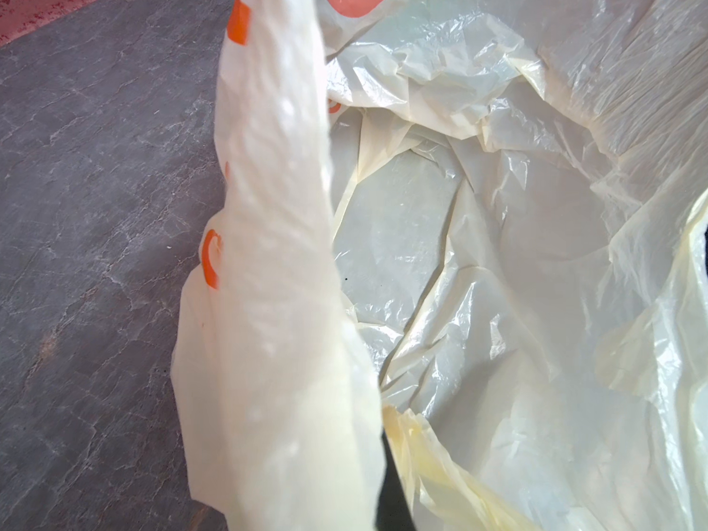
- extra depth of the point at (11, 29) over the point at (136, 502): 18.8 centimeters
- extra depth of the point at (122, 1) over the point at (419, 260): 13.9 centimeters
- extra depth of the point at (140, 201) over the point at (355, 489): 24.3 centimeters
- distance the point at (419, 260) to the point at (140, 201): 26.6 centimeters
